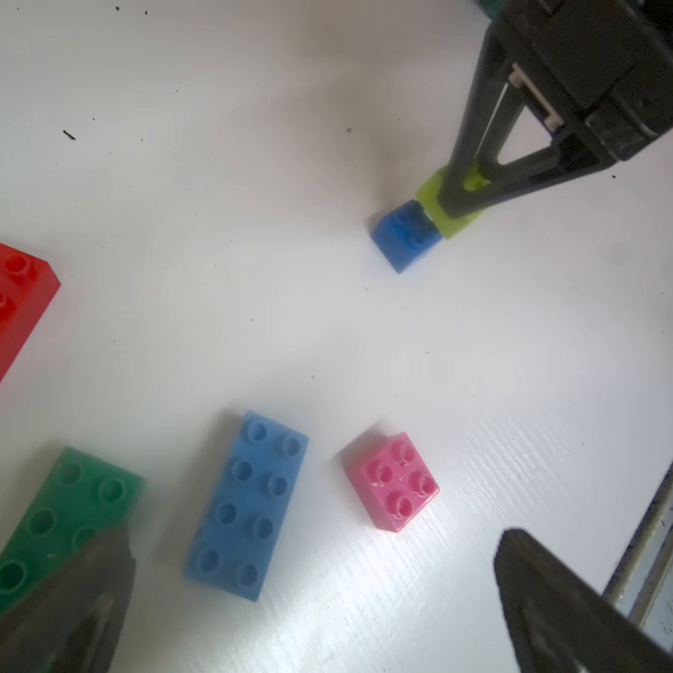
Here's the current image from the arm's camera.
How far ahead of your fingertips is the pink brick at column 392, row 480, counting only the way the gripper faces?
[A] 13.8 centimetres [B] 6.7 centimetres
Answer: B
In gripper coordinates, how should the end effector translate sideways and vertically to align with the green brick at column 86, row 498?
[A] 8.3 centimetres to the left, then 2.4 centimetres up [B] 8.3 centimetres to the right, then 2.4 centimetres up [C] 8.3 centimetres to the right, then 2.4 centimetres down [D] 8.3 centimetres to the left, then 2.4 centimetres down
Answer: D
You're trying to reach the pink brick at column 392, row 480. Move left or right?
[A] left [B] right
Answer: B
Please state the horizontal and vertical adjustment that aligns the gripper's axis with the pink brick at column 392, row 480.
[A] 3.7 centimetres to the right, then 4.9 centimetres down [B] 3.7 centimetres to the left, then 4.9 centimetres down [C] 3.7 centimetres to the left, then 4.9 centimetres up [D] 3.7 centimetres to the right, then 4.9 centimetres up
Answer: A
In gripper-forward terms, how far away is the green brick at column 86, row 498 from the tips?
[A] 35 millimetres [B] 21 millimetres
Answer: A
